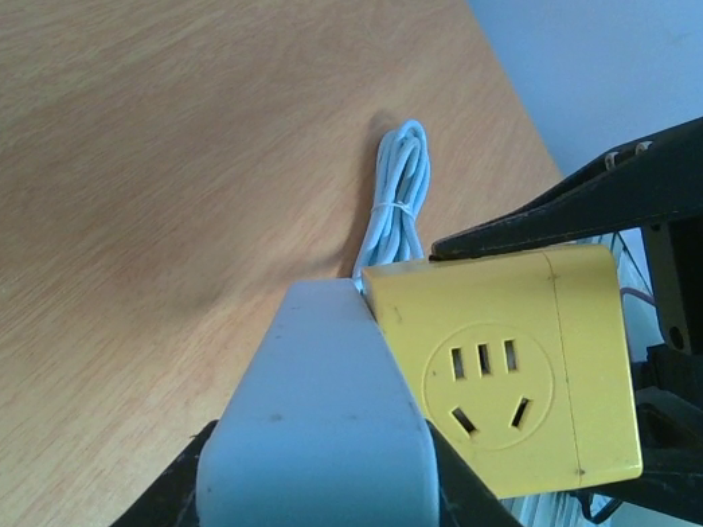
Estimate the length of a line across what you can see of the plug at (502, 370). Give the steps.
Real span ≈ 5.8 cm
Edge pixels: (487, 258), (519, 495)
Span in the image = √((519 − 487)² + (495 − 258)²) = 239 px
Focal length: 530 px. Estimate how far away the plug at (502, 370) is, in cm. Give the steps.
Distance = focal length × real span / span in the image = 530 × 5.8 / 239 = 12.9 cm
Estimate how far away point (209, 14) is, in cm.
32.3
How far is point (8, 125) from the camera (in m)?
0.23
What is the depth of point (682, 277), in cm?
15.9
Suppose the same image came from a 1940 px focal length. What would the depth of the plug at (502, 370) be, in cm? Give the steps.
Distance = focal length × real span / span in the image = 1940 × 5.8 / 239 = 47.1 cm
